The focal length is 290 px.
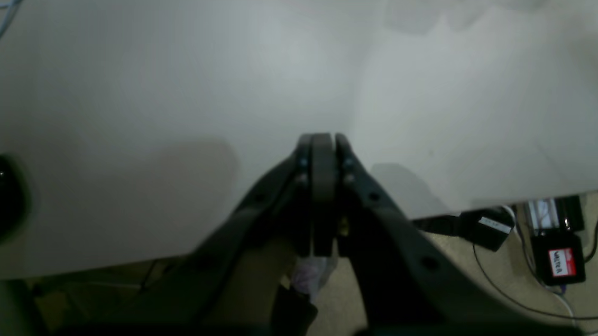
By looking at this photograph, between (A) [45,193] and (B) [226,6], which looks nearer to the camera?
(B) [226,6]

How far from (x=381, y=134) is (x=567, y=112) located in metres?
0.09

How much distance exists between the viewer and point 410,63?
0.15 m

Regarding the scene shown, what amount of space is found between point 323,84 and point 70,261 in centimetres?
27.1

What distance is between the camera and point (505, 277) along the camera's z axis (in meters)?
0.89

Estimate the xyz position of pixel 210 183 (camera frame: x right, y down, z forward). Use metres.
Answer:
(-0.062, 0.011, 0.210)

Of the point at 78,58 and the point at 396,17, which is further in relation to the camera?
the point at 78,58

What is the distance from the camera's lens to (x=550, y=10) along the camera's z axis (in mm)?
128

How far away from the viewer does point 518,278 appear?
2.865ft

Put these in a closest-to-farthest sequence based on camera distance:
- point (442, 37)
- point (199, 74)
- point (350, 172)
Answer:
point (350, 172)
point (442, 37)
point (199, 74)

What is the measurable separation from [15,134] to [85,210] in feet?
0.31

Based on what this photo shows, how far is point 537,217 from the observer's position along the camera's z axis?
0.79m

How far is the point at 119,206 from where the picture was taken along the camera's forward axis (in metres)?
0.24

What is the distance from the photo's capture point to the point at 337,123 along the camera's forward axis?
17.1 cm

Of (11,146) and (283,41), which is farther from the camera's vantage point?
(11,146)

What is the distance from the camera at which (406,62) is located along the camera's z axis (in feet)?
0.50

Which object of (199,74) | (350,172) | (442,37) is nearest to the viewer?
(350,172)

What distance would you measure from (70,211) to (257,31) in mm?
221

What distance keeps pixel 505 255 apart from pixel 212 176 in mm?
1030

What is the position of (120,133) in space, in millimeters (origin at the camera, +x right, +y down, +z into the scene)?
(-136, -26, 230)

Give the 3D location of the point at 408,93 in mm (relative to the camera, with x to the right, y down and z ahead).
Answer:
(61, -41, 155)

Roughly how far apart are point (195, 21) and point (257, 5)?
4.6 cm

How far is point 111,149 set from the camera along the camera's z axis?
0.770 feet
